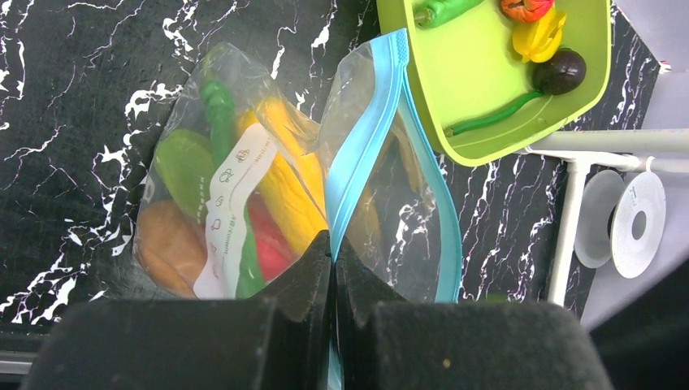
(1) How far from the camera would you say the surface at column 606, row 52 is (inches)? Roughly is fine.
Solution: About 20 inches.
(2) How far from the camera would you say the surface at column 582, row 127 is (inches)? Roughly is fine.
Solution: About 25 inches.
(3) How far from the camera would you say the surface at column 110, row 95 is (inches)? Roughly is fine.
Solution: About 12 inches.
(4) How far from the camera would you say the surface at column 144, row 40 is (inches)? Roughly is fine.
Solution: About 12 inches.
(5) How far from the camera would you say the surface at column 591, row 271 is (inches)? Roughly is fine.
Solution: About 28 inches.
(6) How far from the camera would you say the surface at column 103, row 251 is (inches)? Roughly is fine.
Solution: About 12 inches.
